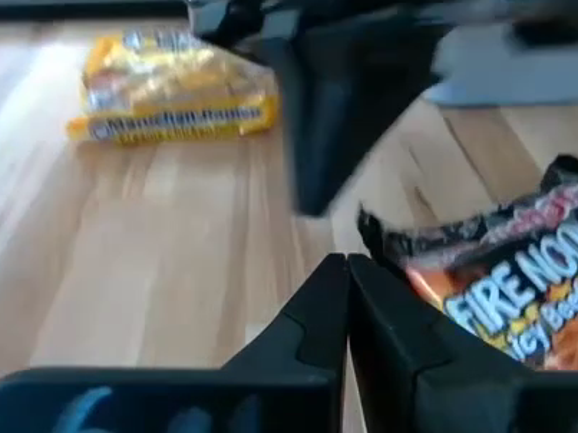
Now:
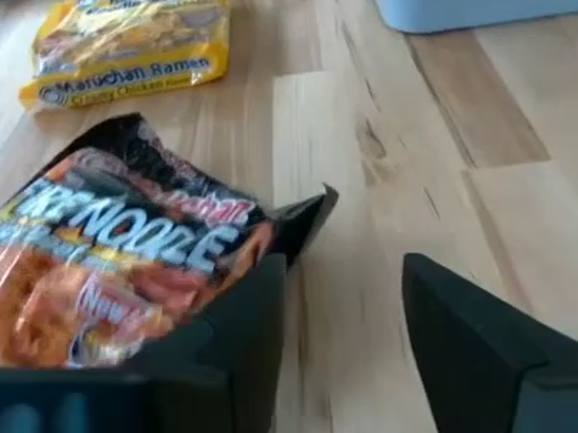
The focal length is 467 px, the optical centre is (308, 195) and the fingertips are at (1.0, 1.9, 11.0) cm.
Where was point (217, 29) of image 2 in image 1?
[270, 82]
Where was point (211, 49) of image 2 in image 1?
[266, 101]
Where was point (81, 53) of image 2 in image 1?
[135, 93]
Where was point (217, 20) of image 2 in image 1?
[268, 74]
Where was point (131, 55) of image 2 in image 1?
[186, 99]
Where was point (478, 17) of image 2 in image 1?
[505, 97]
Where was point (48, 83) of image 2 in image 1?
[100, 119]
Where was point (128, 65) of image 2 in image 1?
[181, 108]
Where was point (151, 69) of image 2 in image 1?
[202, 114]
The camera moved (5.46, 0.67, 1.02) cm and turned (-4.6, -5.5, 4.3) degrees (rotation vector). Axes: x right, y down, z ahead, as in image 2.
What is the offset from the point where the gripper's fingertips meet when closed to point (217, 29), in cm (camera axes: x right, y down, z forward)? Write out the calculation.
In image 1: (270, 82)
Lens distortion: small
Without the rotation = (270, 82) rotated by (4.6, 5.5, -4.3) degrees = (305, 44)
Disparity in x = 305 - 217 = 88 px
Pixels from centre = 305 - 308 = -3 px
Depth = (focal length · move right - pixels from centre · move ahead) / disparity = (467 · 5.46 - (-3) · 1.02) / 88 = (2549.82 - (-3.06)) / 88 = 2552.88 / 88 = 29.0 cm
Right of the camera = (x - centre x) · depth / focal length = (217 - 308) · 29.0 / 467 = -5.7 cm
Down from the camera = (y - centre y) · depth / focal length = (29 - 195) · 29.0 / 467 = -10.3 cm
From the fingertips = (right, down, depth) - fingertips = (-5.7, -10.3, 29.0) - (1.0, 1.9, 11.0) = (-6.7, -12.2, 18.0) cm
Between the fingers? no
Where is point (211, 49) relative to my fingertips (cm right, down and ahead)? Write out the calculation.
In image 1: (266, 101)
Lens distortion: small
Without the rotation = (266, 101) rotated by (4.6, 5.5, -4.3) degrees = (302, 64)
Disparity in x = 302 - 211 = 91 px
Pixels from centre = 302 - 308 = -6 px
Depth = (focal length · move right - pixels from centre · move ahead) / disparity = (467 · 5.46 - (-6) · 1.02) / 91 = (2549.82 - (-6.12)) / 91 = 2555.94 / 91 = 28.1 cm
Right of the camera = (x - centre x) · depth / focal length = (211 - 308) · 28.1 / 467 = -5.8 cm
Down from the camera = (y - centre y) · depth / focal length = (49 - 195) · 28.1 / 467 = -8.8 cm
From the fingertips = (right, down, depth) - fingertips = (-5.8, -8.8, 28.1) - (1.0, 1.9, 11.0) = (-6.8, -10.7, 17.1) cm
Between the fingers? no
